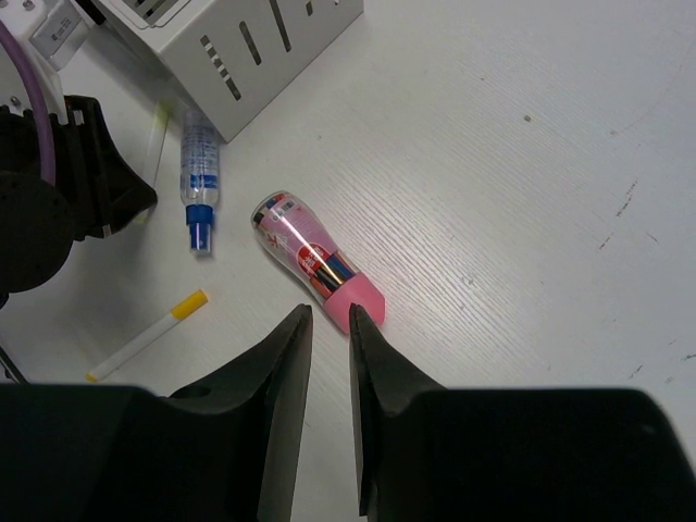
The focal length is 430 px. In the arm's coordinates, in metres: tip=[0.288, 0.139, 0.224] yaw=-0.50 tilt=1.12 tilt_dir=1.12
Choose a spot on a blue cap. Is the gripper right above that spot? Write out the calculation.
Blue cap: pixel (199, 214)
Going straight down, the gripper lands at: (364, 345)
Error right in the image ≈ -0.141 m
Error up in the image ≈ 0.109 m
Image right, in the arm's axes = (cos(yaw), sin(yaw)) = (cos(-0.50), sin(-0.50)) = (0.878, -0.479)
Image up, in the arm's axes = (-sin(yaw), cos(yaw)) = (0.479, 0.878)
Move = error right × image right + error up × image up = -0.141 × (0.878, -0.479) + 0.109 × (0.479, 0.878) = (-0.072, 0.163) m
Goal = tip + move = (0.288, 0.139) + (-0.072, 0.163) = (0.216, 0.302) m
Length of the move = √((-0.072)² + 0.163²) = 0.178 m
Lined up (within 0.02 m)? 0.178 ≥ 0.02, so no
